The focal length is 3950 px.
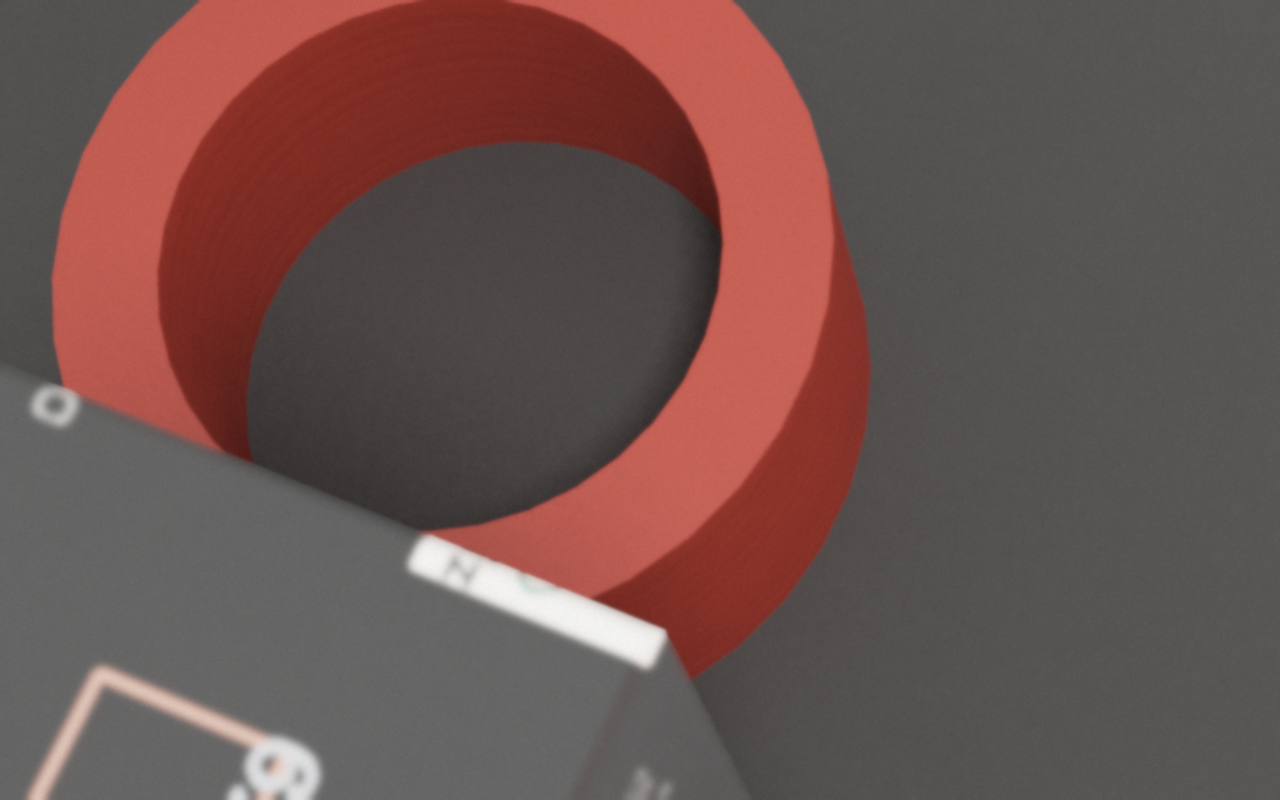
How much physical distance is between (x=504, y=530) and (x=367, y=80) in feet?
0.26

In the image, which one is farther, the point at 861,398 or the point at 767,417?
the point at 861,398

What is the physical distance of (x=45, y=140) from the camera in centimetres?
58.9

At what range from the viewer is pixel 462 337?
567 mm

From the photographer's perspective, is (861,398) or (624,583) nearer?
(624,583)

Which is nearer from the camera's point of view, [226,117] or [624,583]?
[624,583]

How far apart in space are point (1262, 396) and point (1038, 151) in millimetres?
49

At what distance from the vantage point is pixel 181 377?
0.53 m

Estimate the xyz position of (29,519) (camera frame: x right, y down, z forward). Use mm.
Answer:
(-40, 8, 260)

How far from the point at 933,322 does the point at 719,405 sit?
0.200 feet

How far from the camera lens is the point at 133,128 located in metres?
0.53

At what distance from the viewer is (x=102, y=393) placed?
520mm

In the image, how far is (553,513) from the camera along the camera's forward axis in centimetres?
50.4

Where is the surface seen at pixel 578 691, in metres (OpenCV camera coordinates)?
(-0.004, 0.018, 0.250)

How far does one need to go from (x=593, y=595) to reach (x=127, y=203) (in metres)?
0.09

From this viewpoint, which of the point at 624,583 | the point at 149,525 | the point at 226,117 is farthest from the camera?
the point at 226,117

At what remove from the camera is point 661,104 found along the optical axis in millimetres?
535

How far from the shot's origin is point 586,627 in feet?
0.82

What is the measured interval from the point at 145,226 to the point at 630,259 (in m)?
0.08

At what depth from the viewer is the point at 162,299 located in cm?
52.6

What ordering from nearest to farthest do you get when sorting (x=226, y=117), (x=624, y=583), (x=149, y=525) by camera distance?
(x=149, y=525), (x=624, y=583), (x=226, y=117)

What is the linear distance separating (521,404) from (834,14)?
0.07 m

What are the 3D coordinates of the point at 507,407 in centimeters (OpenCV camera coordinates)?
(-1.9, 0.1, 56.2)
